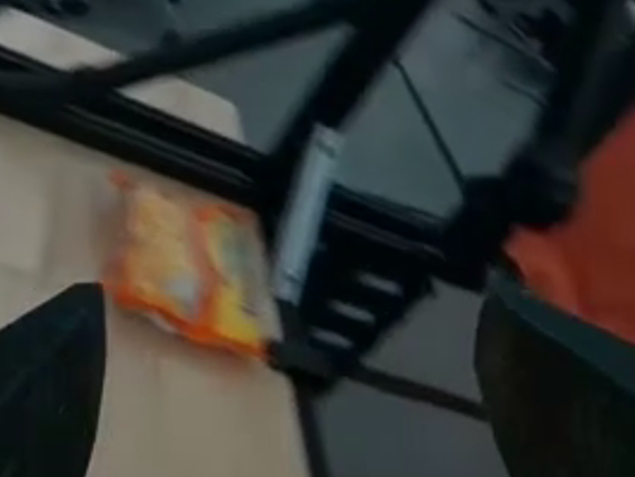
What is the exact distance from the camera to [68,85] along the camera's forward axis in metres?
0.617

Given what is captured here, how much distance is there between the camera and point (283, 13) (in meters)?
0.622

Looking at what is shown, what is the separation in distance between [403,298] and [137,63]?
0.382 metres

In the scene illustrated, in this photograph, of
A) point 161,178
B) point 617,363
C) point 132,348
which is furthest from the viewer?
point 161,178

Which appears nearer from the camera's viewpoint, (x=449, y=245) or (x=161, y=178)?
(x=161, y=178)

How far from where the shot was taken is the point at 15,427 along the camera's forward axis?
0.071m

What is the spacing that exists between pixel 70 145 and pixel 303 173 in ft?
0.664

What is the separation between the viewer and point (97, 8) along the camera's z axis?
2.788 meters

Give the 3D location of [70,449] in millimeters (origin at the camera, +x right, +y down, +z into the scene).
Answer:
(-28, 24, 88)

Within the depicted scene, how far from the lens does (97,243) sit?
569mm

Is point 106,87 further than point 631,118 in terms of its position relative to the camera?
No

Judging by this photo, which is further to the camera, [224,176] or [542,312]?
[224,176]

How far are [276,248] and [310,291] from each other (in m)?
0.124

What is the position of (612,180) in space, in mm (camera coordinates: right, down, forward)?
(1155, -232, 3197)

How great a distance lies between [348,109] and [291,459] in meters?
0.305

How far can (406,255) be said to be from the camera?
809 millimetres

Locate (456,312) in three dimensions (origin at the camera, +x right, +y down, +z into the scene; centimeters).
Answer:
(47.7, 25.6, 280.1)

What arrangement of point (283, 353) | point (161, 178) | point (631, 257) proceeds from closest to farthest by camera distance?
point (283, 353) → point (161, 178) → point (631, 257)

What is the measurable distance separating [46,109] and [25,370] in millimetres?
594

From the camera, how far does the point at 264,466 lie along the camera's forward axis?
20.18 inches

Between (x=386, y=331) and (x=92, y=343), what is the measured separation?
77.5cm

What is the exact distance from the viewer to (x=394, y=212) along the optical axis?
85.1 centimetres

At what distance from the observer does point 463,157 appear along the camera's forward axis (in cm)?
388.3
